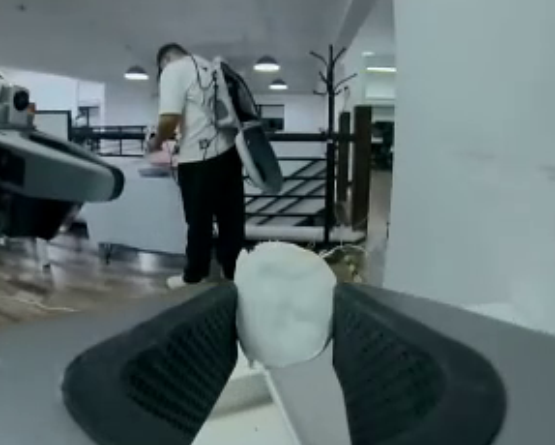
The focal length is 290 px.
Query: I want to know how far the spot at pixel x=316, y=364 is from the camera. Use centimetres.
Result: approx. 36.3 centimetres
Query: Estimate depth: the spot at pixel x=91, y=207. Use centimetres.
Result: approx. 221.6 centimetres
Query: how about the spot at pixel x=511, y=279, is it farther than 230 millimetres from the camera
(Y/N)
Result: Y
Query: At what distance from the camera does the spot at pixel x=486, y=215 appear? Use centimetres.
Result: approx. 64.1 centimetres
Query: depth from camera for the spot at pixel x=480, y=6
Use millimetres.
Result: approx. 507 millimetres
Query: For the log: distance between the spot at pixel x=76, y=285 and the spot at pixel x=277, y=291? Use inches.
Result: approx. 95.2 inches
